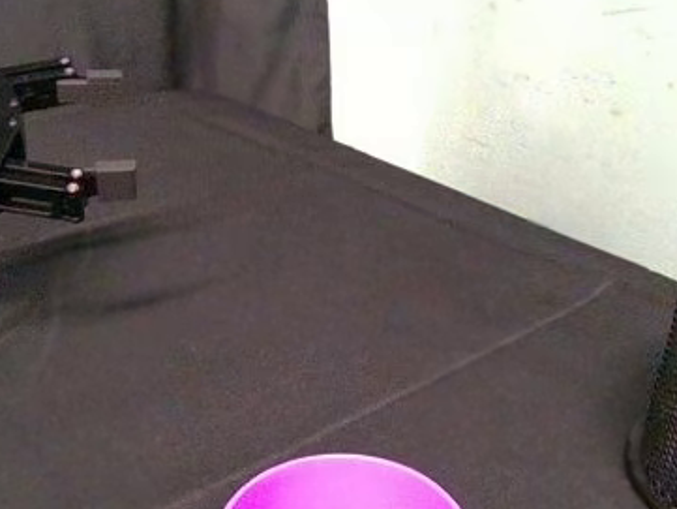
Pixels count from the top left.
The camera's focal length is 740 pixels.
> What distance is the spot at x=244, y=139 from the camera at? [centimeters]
68.2cm
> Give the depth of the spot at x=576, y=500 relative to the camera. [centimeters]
27.9cm
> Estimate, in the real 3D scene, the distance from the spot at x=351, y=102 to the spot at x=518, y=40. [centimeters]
34.8cm
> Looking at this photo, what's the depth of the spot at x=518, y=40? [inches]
33.1in
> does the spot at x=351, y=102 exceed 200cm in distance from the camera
no
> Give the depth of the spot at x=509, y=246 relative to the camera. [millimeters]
475mm
